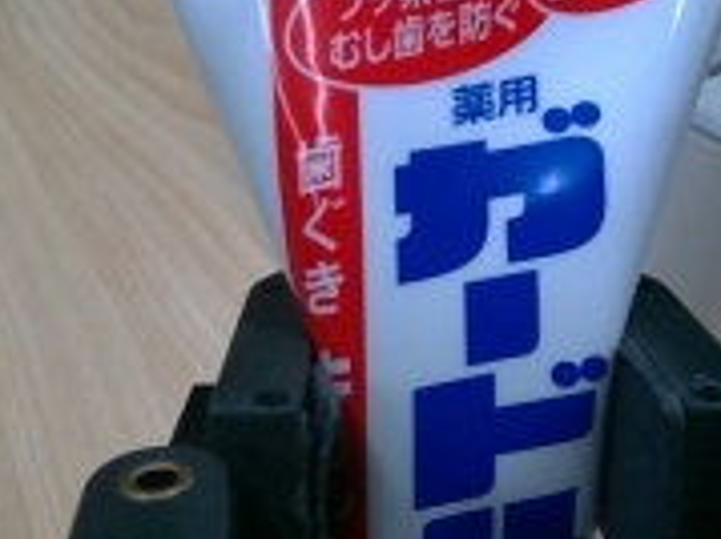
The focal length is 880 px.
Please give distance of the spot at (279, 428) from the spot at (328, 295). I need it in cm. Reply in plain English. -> Taking depth into account, the spot at (279, 428) and the spot at (328, 295) are 1.3 centimeters apart.
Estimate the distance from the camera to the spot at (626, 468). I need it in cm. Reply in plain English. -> Relative to the camera, the spot at (626, 468) sits at a depth of 8.2 centimeters.
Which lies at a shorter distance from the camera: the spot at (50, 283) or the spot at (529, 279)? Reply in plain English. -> Of the spot at (50, 283) and the spot at (529, 279), the shallower in depth is the spot at (529, 279).
